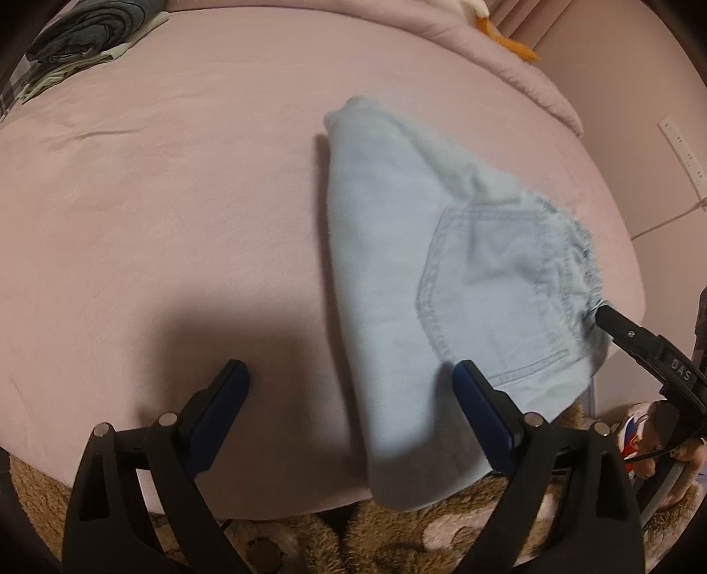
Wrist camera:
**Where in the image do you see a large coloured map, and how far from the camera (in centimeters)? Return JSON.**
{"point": null, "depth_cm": null}

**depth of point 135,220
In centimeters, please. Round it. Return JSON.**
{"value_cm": 11}

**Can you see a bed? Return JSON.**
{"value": true}

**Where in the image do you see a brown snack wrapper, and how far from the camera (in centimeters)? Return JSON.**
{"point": null, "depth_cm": null}

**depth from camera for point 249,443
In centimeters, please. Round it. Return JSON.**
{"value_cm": 10}

